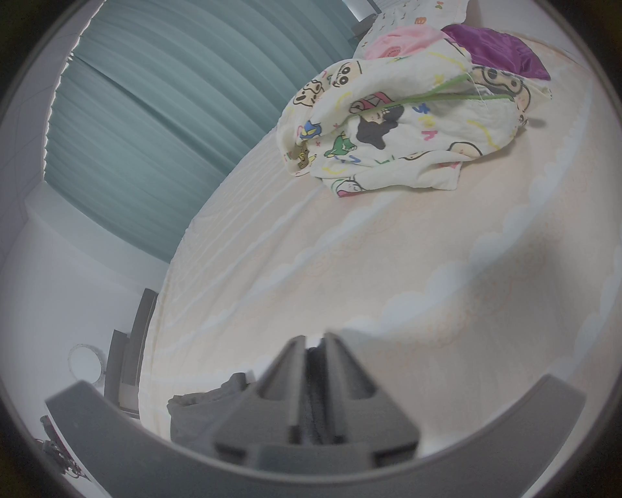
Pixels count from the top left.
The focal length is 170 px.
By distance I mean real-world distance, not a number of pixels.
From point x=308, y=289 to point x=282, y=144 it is 20cm.
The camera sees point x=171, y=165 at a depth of 114cm.
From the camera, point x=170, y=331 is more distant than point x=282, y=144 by 12cm.
